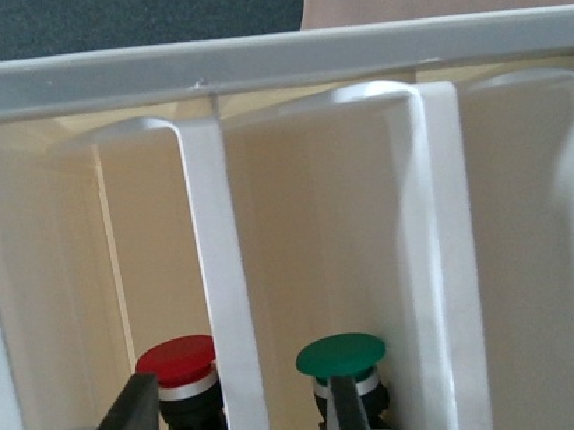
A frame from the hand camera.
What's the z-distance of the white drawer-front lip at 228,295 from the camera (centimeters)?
15.6 cm
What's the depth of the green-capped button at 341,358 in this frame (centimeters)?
22.8 cm
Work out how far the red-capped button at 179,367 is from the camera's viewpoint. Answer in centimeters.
21.4 cm
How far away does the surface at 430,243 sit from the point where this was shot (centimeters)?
16.3 cm
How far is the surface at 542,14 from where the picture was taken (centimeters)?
16.7 cm
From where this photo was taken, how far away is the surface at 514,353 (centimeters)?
23.7 cm
